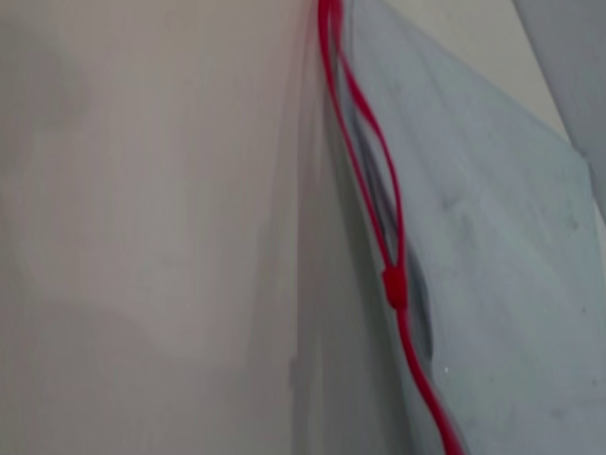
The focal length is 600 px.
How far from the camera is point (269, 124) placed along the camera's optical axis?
0.25 m

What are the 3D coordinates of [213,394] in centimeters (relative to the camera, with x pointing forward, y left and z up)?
(19.1, 2.8, -5.2)

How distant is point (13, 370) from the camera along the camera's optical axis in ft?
0.53

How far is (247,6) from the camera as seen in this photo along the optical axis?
0.873 ft

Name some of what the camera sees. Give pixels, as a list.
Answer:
- bag (503, 237)
- small red slider (394, 284)
- zipper (369, 178)

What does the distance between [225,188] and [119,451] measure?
96mm

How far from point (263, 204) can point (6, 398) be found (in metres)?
0.11

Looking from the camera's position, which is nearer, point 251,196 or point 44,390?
point 44,390

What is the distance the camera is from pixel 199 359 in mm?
192

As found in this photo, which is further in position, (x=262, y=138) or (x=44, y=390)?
(x=262, y=138)

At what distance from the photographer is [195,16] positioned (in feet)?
0.81

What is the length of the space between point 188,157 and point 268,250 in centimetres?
4.5

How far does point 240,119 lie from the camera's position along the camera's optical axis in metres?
0.24

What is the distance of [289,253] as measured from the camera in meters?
0.23

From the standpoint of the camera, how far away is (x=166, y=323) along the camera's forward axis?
0.19 metres

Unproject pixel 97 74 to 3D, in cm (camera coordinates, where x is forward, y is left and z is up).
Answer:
(21.0, 7.1, 5.3)
